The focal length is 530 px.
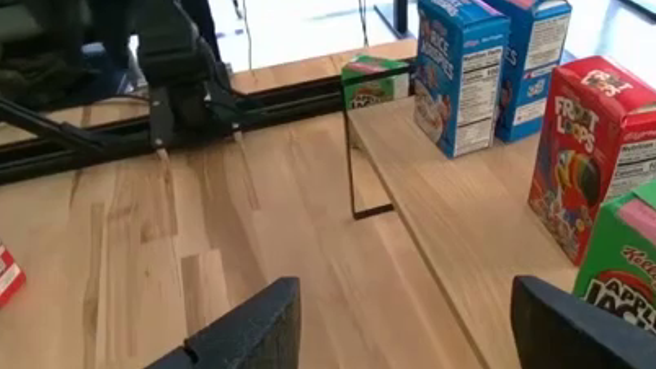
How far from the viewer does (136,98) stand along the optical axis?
0.880 metres

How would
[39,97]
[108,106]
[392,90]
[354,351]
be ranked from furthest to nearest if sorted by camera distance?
1. [39,97]
2. [108,106]
3. [392,90]
4. [354,351]

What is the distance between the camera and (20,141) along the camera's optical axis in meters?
0.793

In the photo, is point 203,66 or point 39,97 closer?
point 203,66

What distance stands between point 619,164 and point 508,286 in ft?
0.355

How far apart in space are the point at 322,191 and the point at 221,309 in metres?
0.202

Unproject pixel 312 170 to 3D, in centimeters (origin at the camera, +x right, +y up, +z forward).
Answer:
(-1.9, 1.8, 70.7)

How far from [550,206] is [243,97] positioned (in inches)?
21.79

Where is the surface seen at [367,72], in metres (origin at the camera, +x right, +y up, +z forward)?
(0.040, 0.109, 0.522)

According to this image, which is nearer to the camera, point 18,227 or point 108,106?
point 18,227

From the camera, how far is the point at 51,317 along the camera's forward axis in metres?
0.559

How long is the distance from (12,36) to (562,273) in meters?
1.015

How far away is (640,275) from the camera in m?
0.228

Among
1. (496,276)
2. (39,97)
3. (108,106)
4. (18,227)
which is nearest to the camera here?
(496,276)

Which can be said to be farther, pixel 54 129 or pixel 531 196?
pixel 54 129

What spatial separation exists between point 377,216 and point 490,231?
0.245 m

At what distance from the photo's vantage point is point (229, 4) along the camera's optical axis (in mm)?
3360

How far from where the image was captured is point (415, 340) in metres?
0.493

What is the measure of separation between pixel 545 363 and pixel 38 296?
61.3 centimetres

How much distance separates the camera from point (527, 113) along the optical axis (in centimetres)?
45.5

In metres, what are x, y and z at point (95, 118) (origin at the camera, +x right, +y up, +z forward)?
(-0.358, 0.101, 0.846)

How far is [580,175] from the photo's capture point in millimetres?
331

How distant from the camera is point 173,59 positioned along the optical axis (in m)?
0.684
